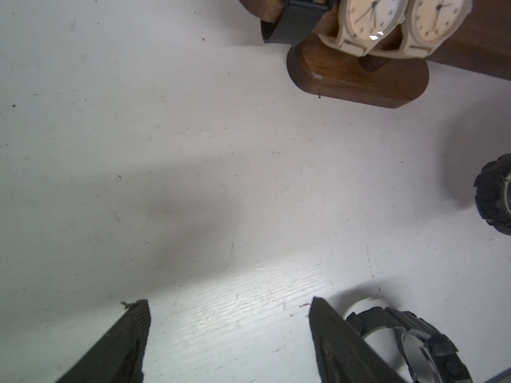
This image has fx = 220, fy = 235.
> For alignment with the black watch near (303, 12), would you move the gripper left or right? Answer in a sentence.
In this image, the black watch near (303, 12) sits on the gripper's right.
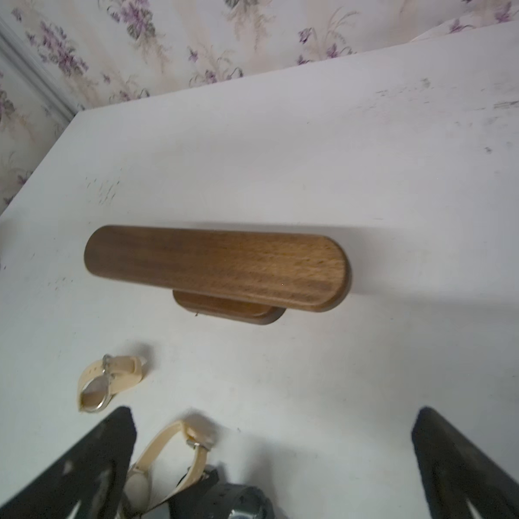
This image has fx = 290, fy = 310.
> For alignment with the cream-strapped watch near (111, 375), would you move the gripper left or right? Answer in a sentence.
In this image, the cream-strapped watch near (111, 375) sits on the gripper's left.
